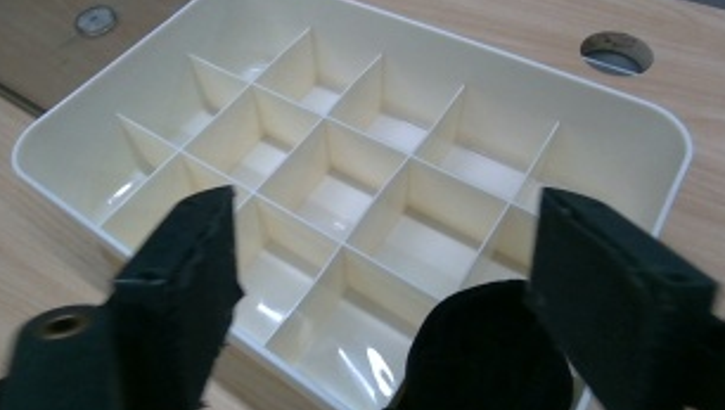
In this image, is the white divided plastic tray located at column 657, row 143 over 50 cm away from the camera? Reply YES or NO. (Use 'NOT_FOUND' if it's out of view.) NO.
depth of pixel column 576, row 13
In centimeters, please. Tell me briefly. 41.1 cm from the camera.
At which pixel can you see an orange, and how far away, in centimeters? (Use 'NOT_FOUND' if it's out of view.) NOT_FOUND
